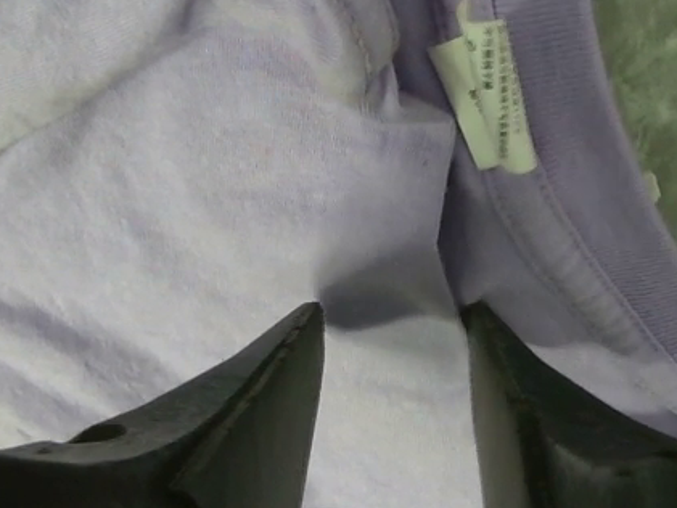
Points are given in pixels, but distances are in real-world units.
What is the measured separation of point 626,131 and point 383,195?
0.168 feet

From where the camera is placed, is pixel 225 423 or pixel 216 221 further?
pixel 216 221

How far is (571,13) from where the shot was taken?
0.331ft

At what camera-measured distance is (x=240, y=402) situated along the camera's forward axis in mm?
90

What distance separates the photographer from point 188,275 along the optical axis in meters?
0.18

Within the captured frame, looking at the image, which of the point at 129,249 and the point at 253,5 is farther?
the point at 129,249

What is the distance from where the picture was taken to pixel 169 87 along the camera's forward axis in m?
0.14

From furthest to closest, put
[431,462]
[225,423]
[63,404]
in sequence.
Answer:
1. [63,404]
2. [431,462]
3. [225,423]

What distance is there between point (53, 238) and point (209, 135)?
66 mm

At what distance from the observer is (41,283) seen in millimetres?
195

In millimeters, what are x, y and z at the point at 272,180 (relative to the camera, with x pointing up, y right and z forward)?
(17, -15, 146)

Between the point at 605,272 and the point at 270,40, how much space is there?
82 mm

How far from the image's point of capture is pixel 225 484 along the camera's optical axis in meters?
0.08

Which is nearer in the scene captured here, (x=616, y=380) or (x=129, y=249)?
(x=616, y=380)

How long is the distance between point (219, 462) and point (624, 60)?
8.8 cm

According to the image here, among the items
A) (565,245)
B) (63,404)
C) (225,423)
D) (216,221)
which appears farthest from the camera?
(63,404)

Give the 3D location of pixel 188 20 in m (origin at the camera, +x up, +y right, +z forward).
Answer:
(0.047, -0.030, 0.131)

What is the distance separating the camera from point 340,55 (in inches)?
4.65

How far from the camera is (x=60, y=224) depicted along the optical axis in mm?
179

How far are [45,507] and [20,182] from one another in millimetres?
146

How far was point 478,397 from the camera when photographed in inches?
4.71

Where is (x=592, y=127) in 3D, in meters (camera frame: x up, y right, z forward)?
(0.023, 0.046, 0.111)

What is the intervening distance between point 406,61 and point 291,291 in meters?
0.07
